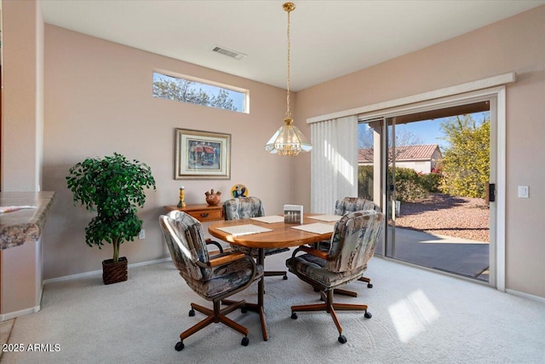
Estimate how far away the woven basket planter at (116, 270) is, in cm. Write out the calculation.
Opposite edges: (111, 258), (111, 284)
True span: about 29.4 cm
Span in pixels = 284 - 258 = 26 px
Focal length: about 260 px
Depth = focal length * true span / span in pixels = 260 * 29.4 / 26 = 294.0 cm
